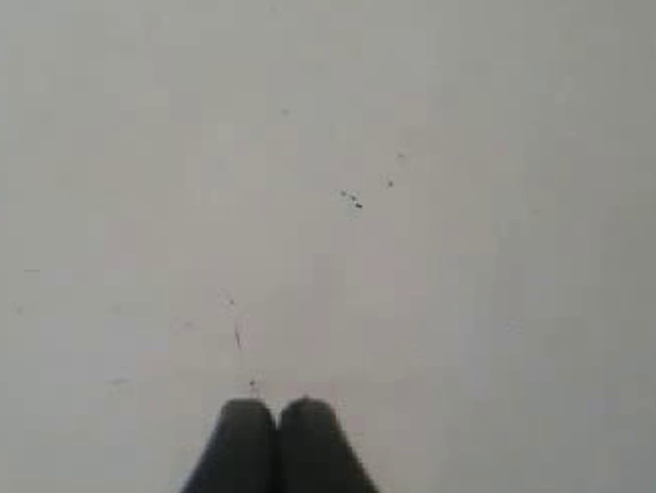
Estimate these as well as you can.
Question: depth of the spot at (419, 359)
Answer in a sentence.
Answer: From where the picture was taken, the spot at (419, 359) is about 286mm away.

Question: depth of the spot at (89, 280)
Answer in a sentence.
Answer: From where the picture was taken, the spot at (89, 280) is about 284mm away.

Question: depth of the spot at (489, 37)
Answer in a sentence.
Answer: From where the picture was taken, the spot at (489, 37) is about 404mm away.

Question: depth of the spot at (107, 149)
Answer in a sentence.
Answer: From where the picture was taken, the spot at (107, 149) is about 322mm away.

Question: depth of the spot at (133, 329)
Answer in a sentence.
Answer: From where the picture was taken, the spot at (133, 329) is about 276mm away.

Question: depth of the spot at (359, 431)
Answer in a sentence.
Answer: From where the picture was taken, the spot at (359, 431) is about 266mm away.

